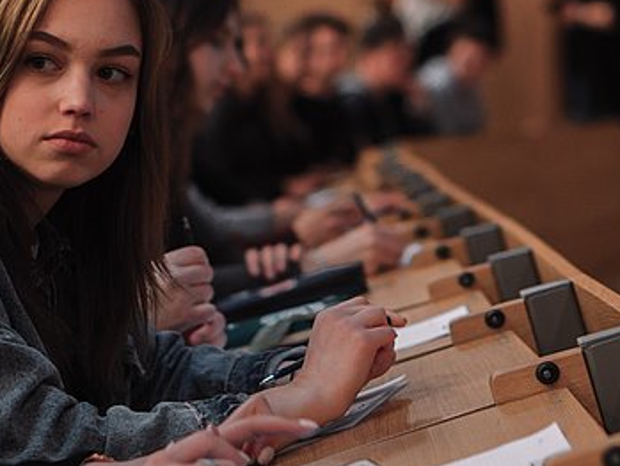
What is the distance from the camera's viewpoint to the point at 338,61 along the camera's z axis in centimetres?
743

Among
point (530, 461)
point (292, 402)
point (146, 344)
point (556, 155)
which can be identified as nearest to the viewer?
point (530, 461)

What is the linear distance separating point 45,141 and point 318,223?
6.73 feet

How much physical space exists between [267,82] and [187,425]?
15.1ft

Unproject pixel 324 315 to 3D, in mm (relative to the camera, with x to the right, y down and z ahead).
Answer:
(18, 103, 2125)

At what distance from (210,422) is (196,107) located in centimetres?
194

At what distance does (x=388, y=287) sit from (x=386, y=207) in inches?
44.5

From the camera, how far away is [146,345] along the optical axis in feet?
8.34

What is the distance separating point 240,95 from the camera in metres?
6.50

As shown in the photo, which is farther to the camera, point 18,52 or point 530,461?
point 18,52

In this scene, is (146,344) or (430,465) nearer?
(430,465)

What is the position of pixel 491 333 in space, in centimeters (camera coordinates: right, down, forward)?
(25, 14, 234)

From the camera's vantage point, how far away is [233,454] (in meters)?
1.74

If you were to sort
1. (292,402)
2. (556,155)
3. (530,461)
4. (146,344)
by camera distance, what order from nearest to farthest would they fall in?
(530,461)
(292,402)
(146,344)
(556,155)

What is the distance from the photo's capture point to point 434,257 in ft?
10.9

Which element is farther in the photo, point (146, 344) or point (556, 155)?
point (556, 155)

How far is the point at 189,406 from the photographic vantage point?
2.09 metres

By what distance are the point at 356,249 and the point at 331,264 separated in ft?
0.26

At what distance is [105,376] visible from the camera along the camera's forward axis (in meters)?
2.30

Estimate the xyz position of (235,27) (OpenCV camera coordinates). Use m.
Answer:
(-0.18, -0.49, 4.05)

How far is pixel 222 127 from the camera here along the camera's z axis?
6.41 m

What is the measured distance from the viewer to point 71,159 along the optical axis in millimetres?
2126

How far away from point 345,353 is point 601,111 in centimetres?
800
